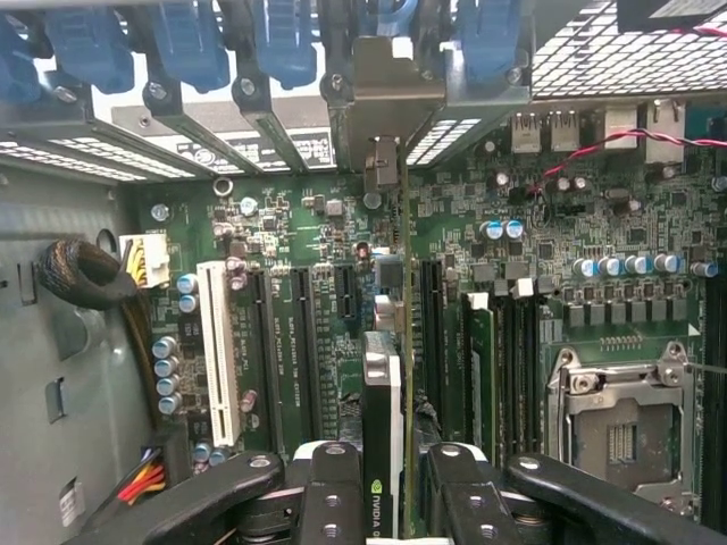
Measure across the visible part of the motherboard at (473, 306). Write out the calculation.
Actual size ≈ 26.4 cm
Edge pixels: (173, 278), (706, 328)
Size in the image = √((706 - 173)² + (328 - 278)²) = 535 px
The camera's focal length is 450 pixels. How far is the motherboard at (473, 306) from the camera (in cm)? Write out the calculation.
Distance from the camera = focal length × actual size / size in the image = 450 × 26.4 / 535 = 22.2 cm
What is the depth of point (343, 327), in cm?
21.8
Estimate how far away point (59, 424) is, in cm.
15.8
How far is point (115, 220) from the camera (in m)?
0.201
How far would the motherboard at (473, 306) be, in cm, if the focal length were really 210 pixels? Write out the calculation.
Distance from the camera = focal length × actual size / size in the image = 210 × 26.4 / 535 = 10.4 cm
